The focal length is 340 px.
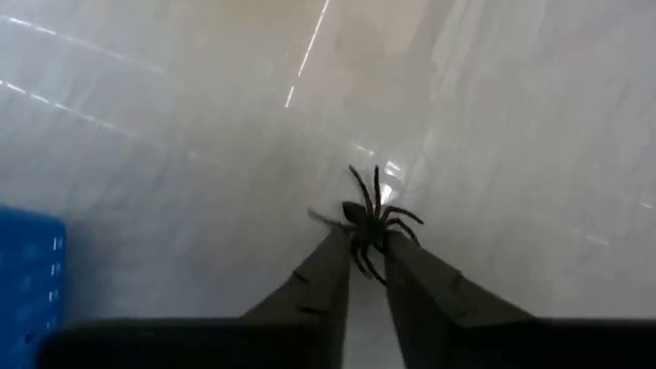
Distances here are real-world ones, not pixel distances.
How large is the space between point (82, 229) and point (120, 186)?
0.014 meters

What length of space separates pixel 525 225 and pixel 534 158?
0.019m

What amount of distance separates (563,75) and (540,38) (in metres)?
0.012

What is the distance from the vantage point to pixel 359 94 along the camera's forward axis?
0.085 metres

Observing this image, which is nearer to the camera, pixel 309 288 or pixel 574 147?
pixel 309 288

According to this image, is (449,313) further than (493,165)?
No

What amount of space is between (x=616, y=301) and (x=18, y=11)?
171 millimetres

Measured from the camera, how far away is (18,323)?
3.07 inches

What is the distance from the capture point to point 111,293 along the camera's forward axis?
0.082 m

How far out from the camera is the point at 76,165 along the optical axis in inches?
3.14

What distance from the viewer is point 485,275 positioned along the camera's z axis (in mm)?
93

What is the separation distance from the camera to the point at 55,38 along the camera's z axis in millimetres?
80

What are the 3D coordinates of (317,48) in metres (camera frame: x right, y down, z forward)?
(-0.002, -0.033, 0.083)

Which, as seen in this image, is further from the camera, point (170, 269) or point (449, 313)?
point (170, 269)

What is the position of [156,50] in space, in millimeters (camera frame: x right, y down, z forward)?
(-40, -31, 79)

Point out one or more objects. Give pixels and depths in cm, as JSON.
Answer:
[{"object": "black spider", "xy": [366, 217], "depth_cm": 9.0}]

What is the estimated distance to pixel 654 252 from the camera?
3.88 inches

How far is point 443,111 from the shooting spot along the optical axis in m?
0.088
